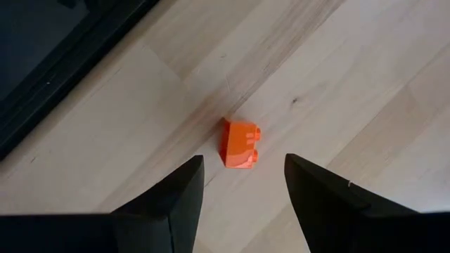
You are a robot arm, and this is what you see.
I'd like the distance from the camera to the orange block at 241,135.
6.3 inches

